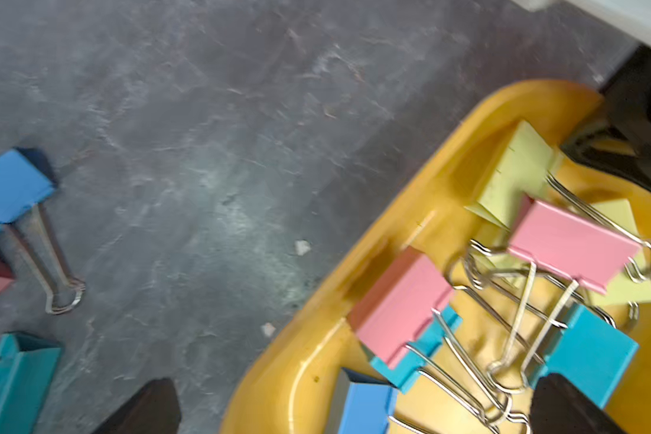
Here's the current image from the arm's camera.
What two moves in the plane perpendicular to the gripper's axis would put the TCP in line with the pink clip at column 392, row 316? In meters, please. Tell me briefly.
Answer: The gripper should go 0.018 meters right and 0.060 meters down.
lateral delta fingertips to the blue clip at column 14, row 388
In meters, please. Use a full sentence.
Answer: Taken left-right from the claw, the blue clip at column 14, row 388 is located 0.183 meters left.
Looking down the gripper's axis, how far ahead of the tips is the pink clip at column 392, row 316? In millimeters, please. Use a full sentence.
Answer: The fingertips would draw even with the pink clip at column 392, row 316 after a forward move of 81 millimeters.
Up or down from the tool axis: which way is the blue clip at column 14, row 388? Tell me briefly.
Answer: It's down.
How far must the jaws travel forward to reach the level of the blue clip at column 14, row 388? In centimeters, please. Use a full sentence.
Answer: The forward offset of the blue clip at column 14, row 388 from the gripper's fingertips along the gripper's axis is 7.9 centimeters.
